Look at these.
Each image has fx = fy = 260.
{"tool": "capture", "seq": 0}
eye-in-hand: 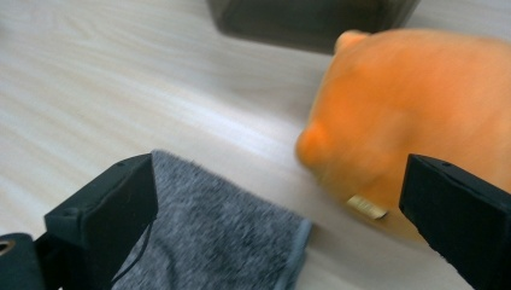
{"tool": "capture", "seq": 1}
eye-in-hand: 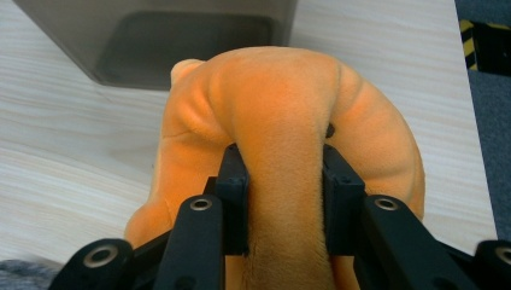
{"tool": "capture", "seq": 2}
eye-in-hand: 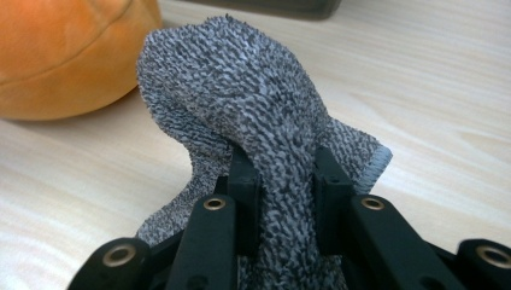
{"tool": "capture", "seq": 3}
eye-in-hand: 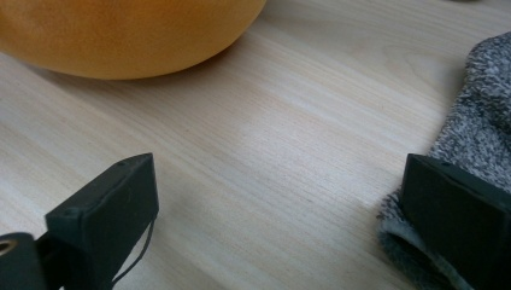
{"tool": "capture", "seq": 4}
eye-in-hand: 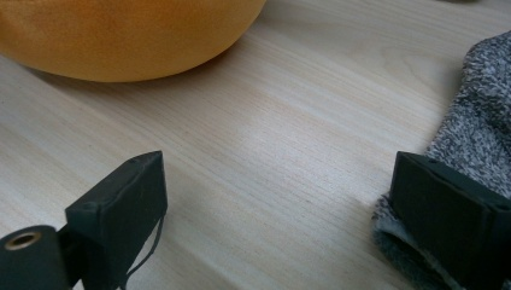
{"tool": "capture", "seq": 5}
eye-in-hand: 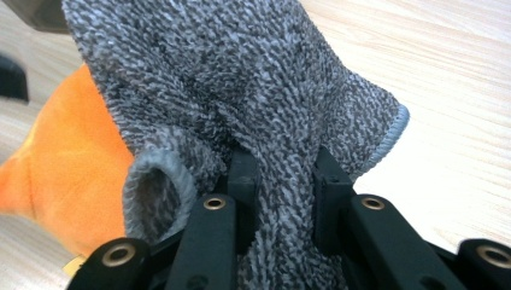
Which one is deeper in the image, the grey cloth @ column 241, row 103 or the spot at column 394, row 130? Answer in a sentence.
The spot at column 394, row 130 is further.
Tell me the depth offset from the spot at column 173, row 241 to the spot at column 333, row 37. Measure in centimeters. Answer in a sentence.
It's 19.4 cm farther away.
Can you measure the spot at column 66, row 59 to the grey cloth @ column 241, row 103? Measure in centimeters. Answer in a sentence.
They're about 23.9 cm apart.
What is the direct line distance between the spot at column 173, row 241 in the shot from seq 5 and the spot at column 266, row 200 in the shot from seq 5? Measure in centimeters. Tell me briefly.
Estimated: 2.9 cm.
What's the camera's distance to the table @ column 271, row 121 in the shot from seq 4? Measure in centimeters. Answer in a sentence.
It's roughly 12.7 cm from the lens.
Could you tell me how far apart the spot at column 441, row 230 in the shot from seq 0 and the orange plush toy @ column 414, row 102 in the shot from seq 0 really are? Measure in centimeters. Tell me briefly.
Roughly 7.1 cm.
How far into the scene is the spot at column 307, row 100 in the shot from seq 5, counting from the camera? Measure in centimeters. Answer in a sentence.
The camera is 8.6 cm from the spot at column 307, row 100 in the shot from seq 5.
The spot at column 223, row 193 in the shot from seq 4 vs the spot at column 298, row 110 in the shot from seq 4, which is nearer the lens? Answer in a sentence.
The spot at column 223, row 193 in the shot from seq 4 is nearer the lens.
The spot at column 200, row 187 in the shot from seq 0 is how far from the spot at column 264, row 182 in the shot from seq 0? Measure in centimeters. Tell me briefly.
roughly 5.4 cm
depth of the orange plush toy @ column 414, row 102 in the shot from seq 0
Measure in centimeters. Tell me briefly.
Roughly 12.5 cm.
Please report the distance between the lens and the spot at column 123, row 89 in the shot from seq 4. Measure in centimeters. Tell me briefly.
About 13.3 cm.
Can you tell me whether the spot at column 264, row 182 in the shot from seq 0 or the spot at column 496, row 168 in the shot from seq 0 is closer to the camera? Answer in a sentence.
The spot at column 496, row 168 in the shot from seq 0 is nearer.
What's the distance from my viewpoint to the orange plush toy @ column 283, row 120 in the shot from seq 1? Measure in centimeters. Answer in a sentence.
The orange plush toy @ column 283, row 120 in the shot from seq 1 sits about 8.1 cm away.
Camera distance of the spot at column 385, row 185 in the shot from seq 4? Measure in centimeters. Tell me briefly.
11.2 cm or so.
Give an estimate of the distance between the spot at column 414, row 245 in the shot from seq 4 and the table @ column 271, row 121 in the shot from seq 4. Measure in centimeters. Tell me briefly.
Around 7.5 cm, point to point.
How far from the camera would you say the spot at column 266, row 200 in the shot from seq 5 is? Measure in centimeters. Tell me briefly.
Estimated at 8.1 cm.
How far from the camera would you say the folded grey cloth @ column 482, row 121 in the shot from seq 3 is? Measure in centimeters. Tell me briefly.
Close to 10.2 cm.
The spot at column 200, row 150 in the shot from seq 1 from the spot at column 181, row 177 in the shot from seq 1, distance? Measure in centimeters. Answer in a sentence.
It's about 1.4 cm.
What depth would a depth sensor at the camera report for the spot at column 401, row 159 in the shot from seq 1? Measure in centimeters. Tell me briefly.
Roughly 9.6 cm from the viewpoint.
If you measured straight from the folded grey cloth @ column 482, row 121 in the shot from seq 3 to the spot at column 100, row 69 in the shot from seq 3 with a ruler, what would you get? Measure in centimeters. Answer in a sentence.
I get 15.1 cm.
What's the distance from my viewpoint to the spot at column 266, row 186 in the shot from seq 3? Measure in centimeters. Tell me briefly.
Around 10.9 cm.
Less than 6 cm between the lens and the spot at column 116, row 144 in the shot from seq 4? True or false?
False.
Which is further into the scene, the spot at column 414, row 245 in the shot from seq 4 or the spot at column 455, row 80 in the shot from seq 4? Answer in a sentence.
The spot at column 455, row 80 in the shot from seq 4 is further.
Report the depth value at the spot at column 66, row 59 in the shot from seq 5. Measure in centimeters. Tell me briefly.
About 24.1 cm from the camera.
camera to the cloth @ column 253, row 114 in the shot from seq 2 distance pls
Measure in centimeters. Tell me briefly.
About 7.8 cm.
